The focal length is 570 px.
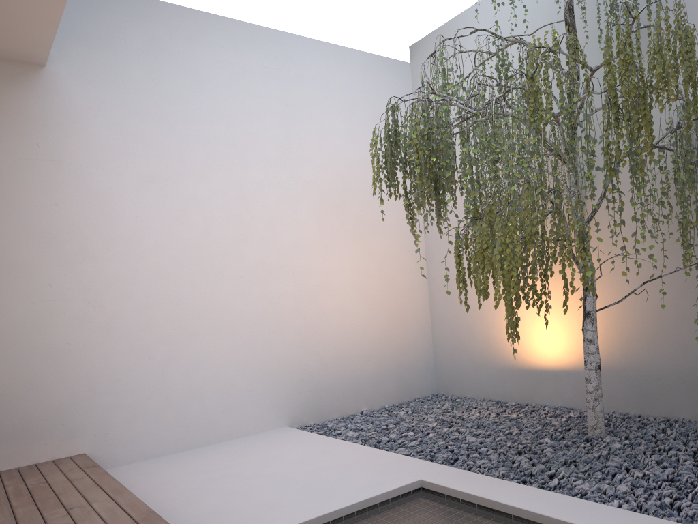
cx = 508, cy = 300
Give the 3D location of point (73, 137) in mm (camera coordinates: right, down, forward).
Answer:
(-2834, -1050, 3690)

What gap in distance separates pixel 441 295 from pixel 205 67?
104 inches

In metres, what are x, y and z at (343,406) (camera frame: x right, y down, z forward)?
(-1.42, 0.91, 4.91)

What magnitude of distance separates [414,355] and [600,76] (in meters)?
2.95

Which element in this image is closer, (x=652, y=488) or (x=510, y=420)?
(x=652, y=488)

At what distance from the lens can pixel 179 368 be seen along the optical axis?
4.06 metres

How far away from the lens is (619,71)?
8.25 feet

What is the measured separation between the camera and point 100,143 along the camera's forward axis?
379 cm

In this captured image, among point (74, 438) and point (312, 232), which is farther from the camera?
point (312, 232)

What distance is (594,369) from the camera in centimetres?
348

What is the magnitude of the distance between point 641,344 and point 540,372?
0.98 m

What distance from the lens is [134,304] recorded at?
12.7ft

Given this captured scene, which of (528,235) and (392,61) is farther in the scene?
(392,61)

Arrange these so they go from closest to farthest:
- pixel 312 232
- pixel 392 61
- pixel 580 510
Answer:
pixel 580 510
pixel 312 232
pixel 392 61

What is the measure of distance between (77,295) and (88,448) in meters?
0.99

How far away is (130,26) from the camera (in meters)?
3.94

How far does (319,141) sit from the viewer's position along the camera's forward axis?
4863mm

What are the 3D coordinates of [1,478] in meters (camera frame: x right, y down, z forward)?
(-2.83, 0.99, 3.21)

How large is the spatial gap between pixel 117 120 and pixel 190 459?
2.34 metres

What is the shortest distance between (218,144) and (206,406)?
1944mm

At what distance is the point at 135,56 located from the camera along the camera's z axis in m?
3.95

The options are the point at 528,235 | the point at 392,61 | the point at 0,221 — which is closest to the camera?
the point at 528,235

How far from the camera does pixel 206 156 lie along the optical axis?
167 inches
